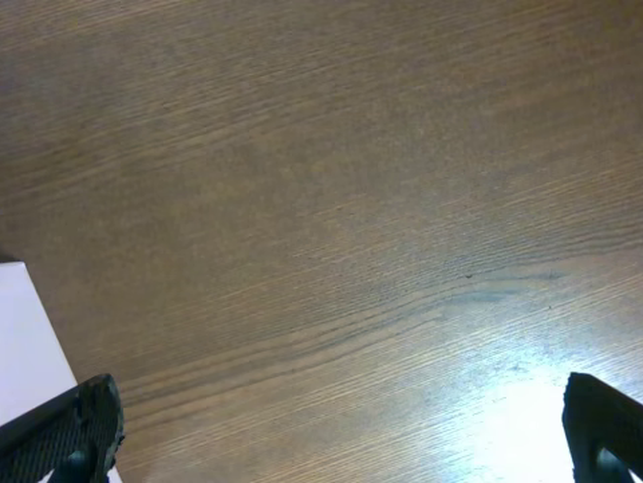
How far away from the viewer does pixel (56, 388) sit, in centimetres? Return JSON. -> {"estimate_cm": 27.4}
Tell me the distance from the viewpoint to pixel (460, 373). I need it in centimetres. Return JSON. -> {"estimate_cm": 32.2}
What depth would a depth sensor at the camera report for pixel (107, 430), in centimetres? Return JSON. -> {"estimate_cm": 9.0}
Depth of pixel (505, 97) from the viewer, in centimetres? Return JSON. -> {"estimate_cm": 32.3}
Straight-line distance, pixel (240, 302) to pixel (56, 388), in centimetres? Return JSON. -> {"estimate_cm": 12.4}
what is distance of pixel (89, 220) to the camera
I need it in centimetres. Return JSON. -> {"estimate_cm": 30.1}
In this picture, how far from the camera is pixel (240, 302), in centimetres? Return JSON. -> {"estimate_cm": 30.9}
